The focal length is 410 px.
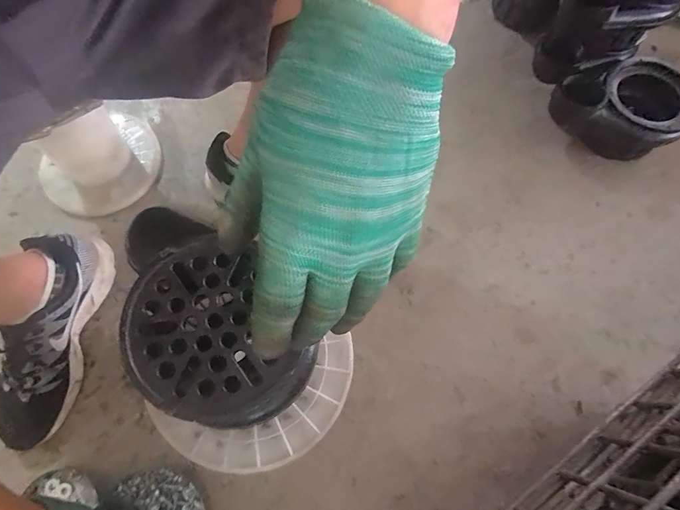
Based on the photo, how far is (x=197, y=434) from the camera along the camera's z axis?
1.148 feet

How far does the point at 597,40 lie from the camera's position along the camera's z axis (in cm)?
63.2

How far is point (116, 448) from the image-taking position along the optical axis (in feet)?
1.744

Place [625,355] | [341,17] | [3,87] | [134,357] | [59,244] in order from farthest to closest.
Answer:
[625,355] → [59,244] → [3,87] → [134,357] → [341,17]

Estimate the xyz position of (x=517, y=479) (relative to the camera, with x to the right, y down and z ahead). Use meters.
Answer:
(0.222, 0.285, 0.538)

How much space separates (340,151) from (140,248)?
0.282 m

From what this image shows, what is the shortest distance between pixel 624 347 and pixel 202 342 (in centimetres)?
60.4

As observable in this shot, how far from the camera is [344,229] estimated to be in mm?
177

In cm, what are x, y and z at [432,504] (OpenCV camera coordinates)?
(11.5, 31.9, 53.3)

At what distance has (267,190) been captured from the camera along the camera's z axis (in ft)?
0.575

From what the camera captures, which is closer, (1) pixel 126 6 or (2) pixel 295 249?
(2) pixel 295 249

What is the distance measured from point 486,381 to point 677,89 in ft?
1.757

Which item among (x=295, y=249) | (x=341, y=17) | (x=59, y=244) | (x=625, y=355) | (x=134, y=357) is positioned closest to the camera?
(x=341, y=17)

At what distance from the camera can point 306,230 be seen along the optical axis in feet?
0.566

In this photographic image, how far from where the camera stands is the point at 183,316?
11.60 inches

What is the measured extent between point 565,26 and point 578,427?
0.594 meters

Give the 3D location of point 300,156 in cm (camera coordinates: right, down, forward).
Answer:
(-1.7, -4.0, 16.5)

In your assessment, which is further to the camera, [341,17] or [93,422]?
[93,422]

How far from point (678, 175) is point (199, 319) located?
758 millimetres

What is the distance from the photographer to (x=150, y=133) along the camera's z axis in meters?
0.700

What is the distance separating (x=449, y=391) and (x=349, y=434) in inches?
6.04

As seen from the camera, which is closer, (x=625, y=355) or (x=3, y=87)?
(x=3, y=87)

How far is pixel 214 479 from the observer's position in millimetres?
531
